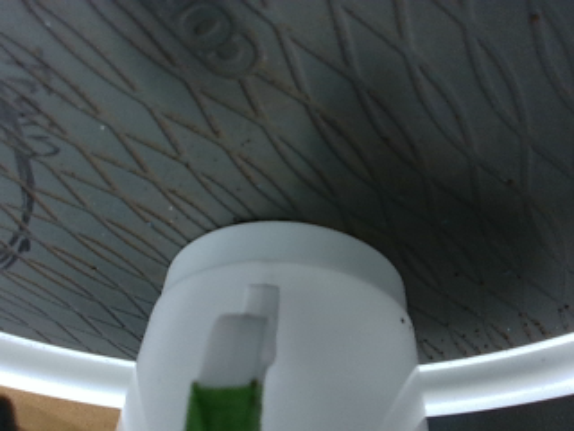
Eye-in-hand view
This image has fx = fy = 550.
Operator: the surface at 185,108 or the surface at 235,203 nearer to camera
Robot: The surface at 185,108.
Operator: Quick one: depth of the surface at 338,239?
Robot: 12.6 cm.
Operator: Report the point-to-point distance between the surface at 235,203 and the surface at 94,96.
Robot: 3.7 cm.
